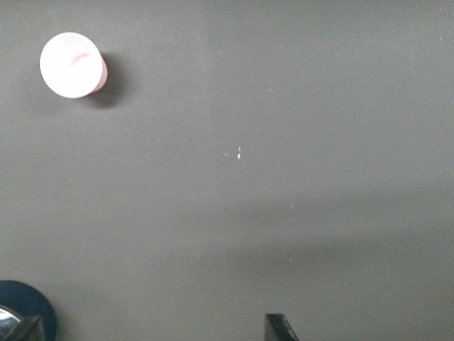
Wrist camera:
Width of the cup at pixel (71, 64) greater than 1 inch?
Yep
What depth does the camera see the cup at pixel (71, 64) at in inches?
19 inches
